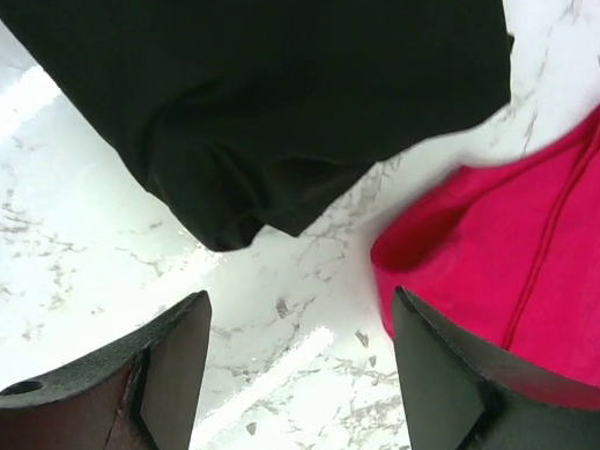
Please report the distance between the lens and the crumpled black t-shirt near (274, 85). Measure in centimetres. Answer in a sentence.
The estimated depth of the crumpled black t-shirt near (274, 85) from the camera is 19.6 centimetres.
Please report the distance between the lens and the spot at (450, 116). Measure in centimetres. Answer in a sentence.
The estimated depth of the spot at (450, 116) from the camera is 22.3 centimetres.
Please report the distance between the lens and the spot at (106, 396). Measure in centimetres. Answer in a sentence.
The estimated depth of the spot at (106, 396) from the camera is 7.2 centimetres.
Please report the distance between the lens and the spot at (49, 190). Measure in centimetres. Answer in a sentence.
The estimated depth of the spot at (49, 190) from the camera is 20.8 centimetres.
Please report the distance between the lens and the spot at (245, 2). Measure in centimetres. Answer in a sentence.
The estimated depth of the spot at (245, 2) from the camera is 18.7 centimetres.
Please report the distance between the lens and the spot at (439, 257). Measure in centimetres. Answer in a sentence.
The estimated depth of the spot at (439, 257) from the camera is 25.9 centimetres.
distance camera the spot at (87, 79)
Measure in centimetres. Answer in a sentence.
The distance between the camera and the spot at (87, 79) comes out to 18.6 centimetres.
